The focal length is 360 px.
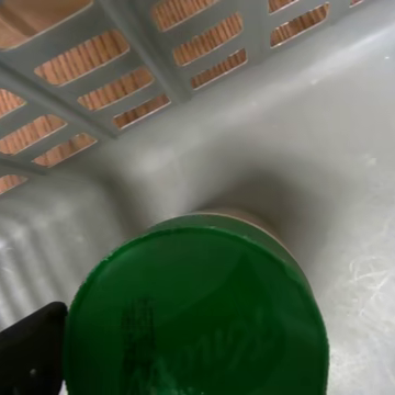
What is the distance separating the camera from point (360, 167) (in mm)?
160

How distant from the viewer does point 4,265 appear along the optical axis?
188 mm

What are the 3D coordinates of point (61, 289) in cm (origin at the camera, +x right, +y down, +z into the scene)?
(-6.7, 4.6, 18.4)

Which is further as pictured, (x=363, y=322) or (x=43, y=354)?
(x=363, y=322)

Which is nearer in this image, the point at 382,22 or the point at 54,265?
the point at 382,22

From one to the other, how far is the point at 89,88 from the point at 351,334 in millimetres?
152

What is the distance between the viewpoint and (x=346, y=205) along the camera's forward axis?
16.1 centimetres

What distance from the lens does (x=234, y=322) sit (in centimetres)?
7.8

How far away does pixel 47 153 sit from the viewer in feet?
0.53

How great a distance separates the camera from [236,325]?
0.08 meters

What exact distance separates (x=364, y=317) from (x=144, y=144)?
132mm

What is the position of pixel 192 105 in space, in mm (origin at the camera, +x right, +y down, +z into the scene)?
(-2, -42, 165)

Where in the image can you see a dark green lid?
(197, 313)

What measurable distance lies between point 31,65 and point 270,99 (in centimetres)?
10.4

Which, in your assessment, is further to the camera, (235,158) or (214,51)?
(235,158)

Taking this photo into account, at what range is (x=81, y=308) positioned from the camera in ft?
0.27

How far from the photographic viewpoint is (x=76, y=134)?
0.15 metres

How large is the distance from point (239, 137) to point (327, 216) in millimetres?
56
